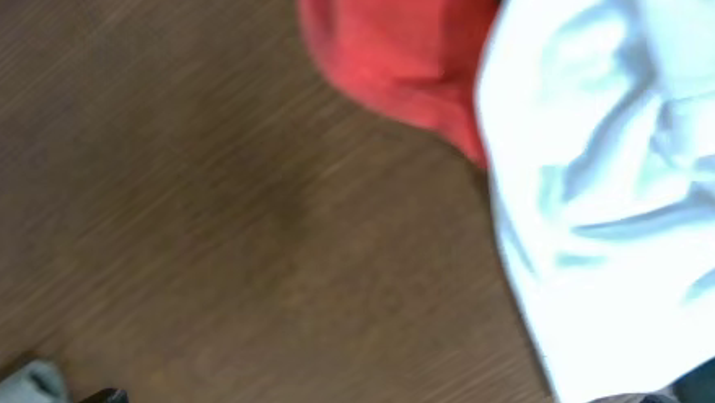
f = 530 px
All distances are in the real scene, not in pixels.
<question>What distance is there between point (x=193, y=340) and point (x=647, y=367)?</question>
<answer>182 mm.</answer>
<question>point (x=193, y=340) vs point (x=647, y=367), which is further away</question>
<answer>Point (x=193, y=340).</answer>
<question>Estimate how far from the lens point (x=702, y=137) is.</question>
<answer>174 mm.</answer>
